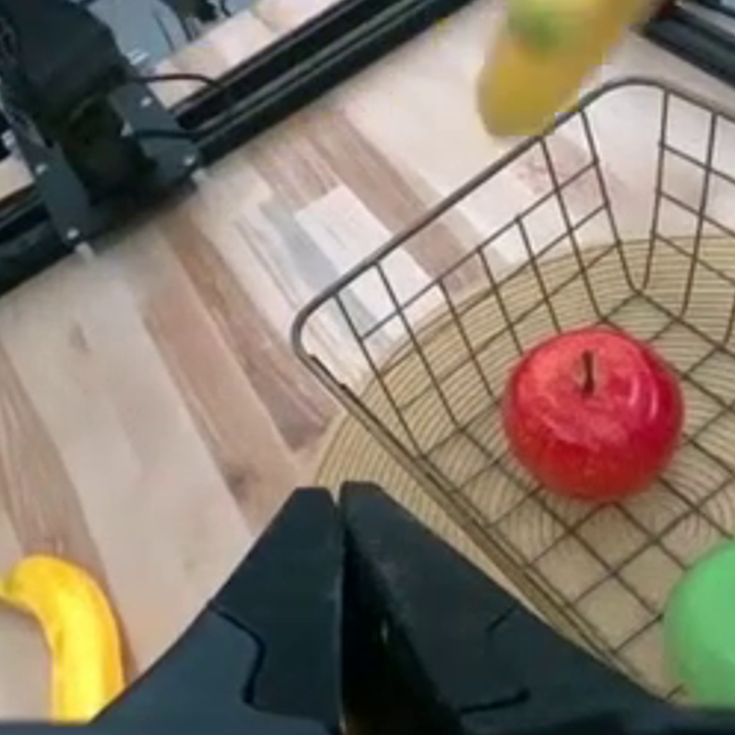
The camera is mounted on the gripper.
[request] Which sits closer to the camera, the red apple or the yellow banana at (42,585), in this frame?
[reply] The red apple.
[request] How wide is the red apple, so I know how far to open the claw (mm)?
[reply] Approximately 81 millimeters.
